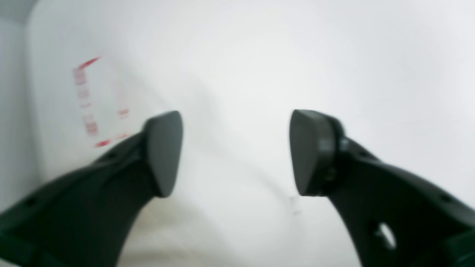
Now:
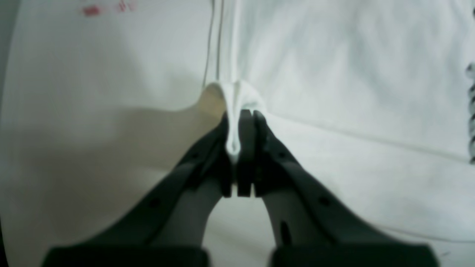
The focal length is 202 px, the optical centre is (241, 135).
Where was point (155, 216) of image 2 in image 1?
on the gripper
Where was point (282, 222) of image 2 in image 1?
on the gripper
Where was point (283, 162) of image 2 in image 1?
on the gripper
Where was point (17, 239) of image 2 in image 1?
out of view
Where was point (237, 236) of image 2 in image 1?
out of view
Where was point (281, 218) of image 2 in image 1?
on the gripper
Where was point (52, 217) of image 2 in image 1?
out of view
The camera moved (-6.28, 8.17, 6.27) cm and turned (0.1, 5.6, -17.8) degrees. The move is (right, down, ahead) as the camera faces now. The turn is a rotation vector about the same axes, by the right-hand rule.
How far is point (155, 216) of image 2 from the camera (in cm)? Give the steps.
In image 1: it moves with the camera, so can't triangulate
Depth ≈ 5.8 cm
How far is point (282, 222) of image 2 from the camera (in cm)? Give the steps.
In image 1: it moves with the camera, so can't triangulate
Depth ≈ 8.0 cm
